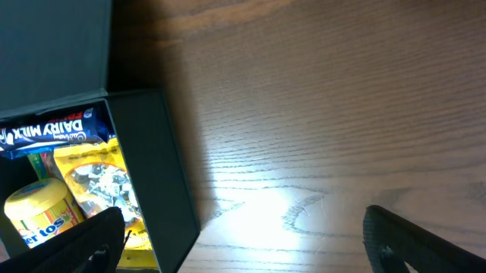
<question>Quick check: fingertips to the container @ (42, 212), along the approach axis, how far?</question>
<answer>13.4 centimetres.</answer>
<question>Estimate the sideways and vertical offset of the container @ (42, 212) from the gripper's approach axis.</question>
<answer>Left: 21.8 centimetres, down: 11.7 centimetres.</answer>
